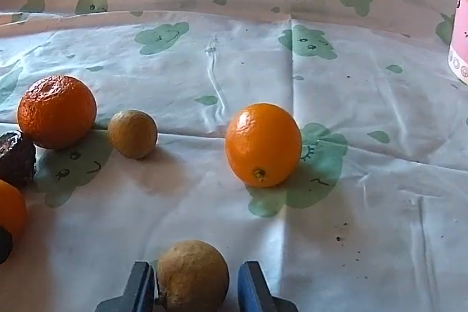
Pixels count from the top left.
With a barrier placed midway between the small brown fruit at (193,271) and the tangerine at (264,145), which side of it in the image, left or right, would the arm reach to grab the small brown fruit at (193,271)?
left
After exchanging the positions of the small brown fruit at (193,271) and the dark wrinkled fruit at (10,158), would the camera see the dark wrinkled fruit at (10,158) as the nearer of the two?
yes
When the dark wrinkled fruit at (10,158) is dragged toward the photo's centre, which side of it leads, left or right?
right
To stack the dark wrinkled fruit at (10,158) on top of the tangerine at (264,145), which way across the picture must the dark wrinkled fruit at (10,158) be moved, left or right?
right
